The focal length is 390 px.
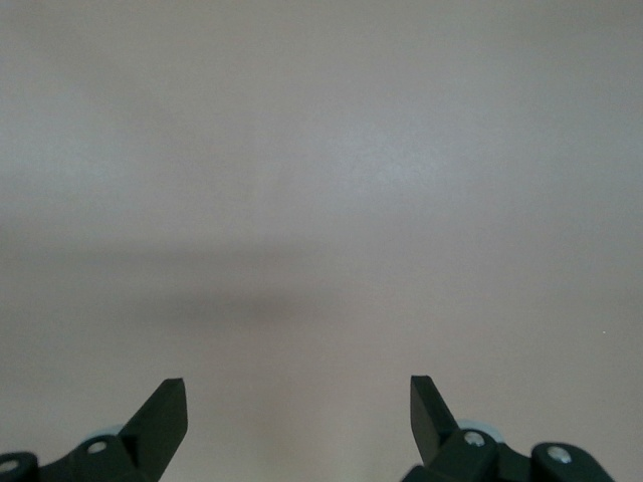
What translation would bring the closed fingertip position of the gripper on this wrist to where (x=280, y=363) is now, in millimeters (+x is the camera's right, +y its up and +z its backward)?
(-61, -140, -482)

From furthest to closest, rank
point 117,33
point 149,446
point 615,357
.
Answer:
1. point 615,357
2. point 117,33
3. point 149,446

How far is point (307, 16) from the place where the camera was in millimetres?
572

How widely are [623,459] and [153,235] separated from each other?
87.3 centimetres

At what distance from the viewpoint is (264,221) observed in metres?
0.615

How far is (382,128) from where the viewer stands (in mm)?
593

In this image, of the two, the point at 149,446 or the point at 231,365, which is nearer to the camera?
the point at 149,446

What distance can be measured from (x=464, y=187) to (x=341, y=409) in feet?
1.369

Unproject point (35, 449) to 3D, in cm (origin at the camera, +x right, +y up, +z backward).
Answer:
(-50.2, -36.0, -67.2)

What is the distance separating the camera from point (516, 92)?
582 mm

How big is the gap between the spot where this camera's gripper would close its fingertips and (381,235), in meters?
0.468

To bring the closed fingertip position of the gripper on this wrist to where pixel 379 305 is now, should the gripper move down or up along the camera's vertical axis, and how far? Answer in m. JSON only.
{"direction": "down", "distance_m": 0.043}

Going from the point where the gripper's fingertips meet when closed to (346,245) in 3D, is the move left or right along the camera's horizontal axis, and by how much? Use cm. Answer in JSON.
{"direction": "right", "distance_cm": 4.6}

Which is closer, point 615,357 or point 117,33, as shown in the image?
point 117,33

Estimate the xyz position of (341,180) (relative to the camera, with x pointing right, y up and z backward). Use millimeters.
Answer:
(26, 97, -604)

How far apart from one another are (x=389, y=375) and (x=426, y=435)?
1.794 ft

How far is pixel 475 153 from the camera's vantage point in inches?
23.45

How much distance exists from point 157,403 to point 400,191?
1.727 feet

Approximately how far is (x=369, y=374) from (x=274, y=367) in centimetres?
15.8

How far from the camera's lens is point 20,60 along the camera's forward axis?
0.587m

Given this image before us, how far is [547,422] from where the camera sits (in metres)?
0.653

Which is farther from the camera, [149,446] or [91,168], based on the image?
[91,168]

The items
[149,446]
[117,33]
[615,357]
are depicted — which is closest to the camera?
[149,446]

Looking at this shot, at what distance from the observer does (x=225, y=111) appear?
1.945ft

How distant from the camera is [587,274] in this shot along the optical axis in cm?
61.8

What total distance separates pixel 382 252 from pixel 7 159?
609mm

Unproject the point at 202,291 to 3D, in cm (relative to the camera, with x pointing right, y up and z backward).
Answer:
(-19.8, -8.0, -63.1)
